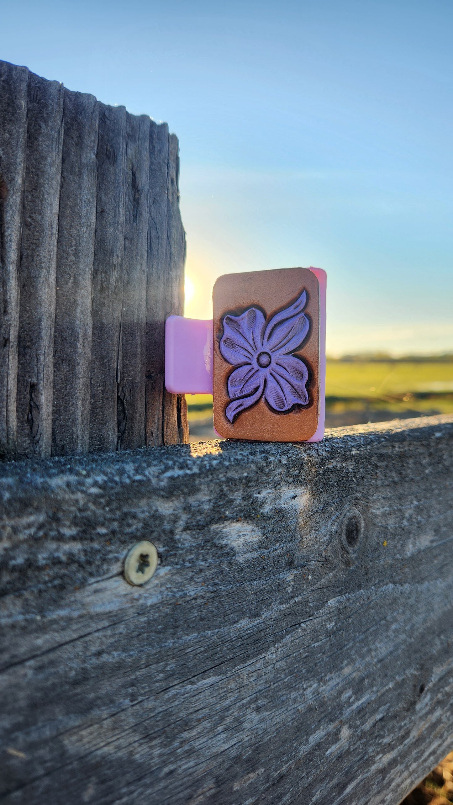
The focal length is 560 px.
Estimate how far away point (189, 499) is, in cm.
12.2
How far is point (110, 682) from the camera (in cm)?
10.9
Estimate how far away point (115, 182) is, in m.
0.155
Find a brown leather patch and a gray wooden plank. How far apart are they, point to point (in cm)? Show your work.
Brown leather patch: pixel (270, 305), depth ~ 16.0 cm
Gray wooden plank: pixel (39, 266), depth ~ 13.8 cm
Gap across the image ~ 5.9 cm
Depth gap = 16.0 - 13.8 = 2.2 cm
Total distance = sqrt(gap across the image**2 + depth gap**2) = sqrt(5.9**2 + 2.2**2) = 6.3 cm
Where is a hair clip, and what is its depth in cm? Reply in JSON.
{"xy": [257, 355], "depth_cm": 16.1}
